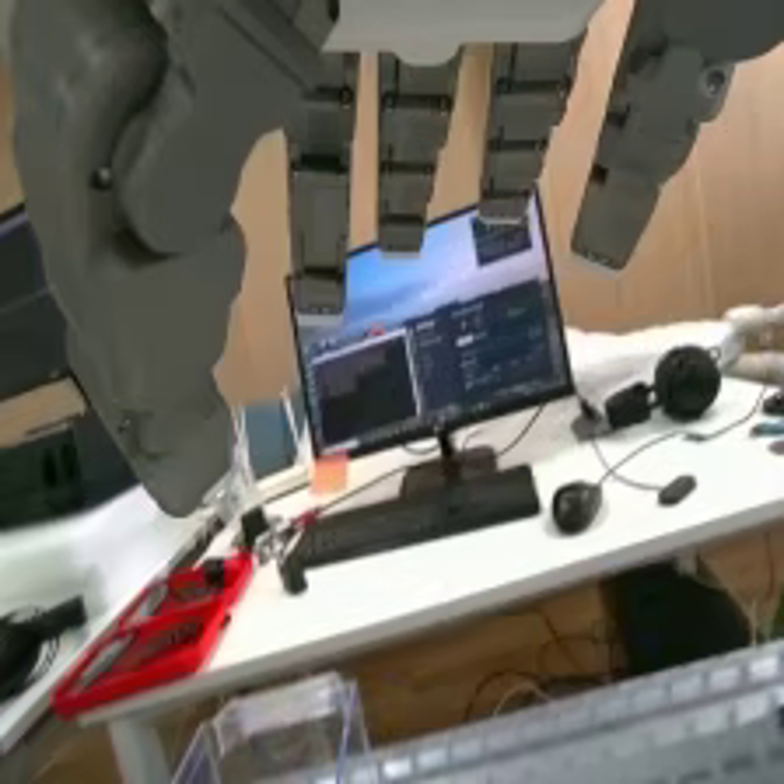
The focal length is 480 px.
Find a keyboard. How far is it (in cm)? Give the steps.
Pixel: (495, 498)
Edge pixels: (294, 549), (532, 490)
Size in pixels = sqrt((532 - 294)^2 + (549 - 490)^2) = 245 px
Actual size ≈ 42.4 cm
Depth = focal length * actual size / size in pixels = 480 * 42.4 / 245 = 83.1 cm
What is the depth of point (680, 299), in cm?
236.7
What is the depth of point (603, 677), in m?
1.475
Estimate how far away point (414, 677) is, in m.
1.711
